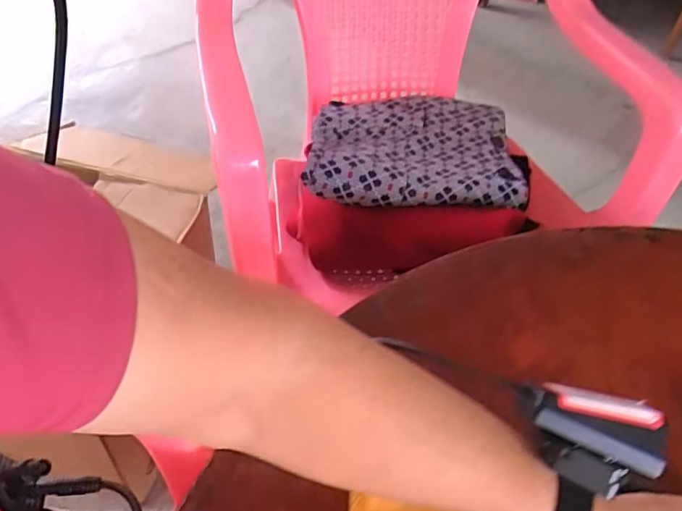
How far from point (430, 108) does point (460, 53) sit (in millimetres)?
159

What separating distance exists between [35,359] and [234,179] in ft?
1.24

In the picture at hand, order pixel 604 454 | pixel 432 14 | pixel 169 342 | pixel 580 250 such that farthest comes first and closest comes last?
pixel 432 14 → pixel 580 250 → pixel 604 454 → pixel 169 342

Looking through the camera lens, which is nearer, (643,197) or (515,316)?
(515,316)

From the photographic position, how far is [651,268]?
485mm

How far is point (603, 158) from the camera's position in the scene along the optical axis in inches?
59.61

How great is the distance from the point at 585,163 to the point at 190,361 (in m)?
1.54

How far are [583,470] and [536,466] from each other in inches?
0.90

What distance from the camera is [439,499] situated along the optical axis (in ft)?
0.85

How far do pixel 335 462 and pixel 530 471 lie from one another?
3.90 inches

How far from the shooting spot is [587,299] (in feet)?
1.49

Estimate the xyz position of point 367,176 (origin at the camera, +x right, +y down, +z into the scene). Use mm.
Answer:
(28, -83, 585)

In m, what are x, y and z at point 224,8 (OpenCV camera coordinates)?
(-0.149, -0.315, 0.712)

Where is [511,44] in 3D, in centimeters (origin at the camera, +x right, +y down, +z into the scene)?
(44.7, -55.4, 146.6)

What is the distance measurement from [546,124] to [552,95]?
0.250 ft

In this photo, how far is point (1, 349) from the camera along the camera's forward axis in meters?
0.15

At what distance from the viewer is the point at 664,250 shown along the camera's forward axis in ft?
1.64

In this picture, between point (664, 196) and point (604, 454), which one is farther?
point (664, 196)

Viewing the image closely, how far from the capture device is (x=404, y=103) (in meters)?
0.71

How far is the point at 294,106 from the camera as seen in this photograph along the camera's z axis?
4.687 ft

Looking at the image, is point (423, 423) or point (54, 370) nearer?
point (54, 370)

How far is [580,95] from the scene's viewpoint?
1494 mm

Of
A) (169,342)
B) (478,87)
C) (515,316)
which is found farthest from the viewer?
(478,87)
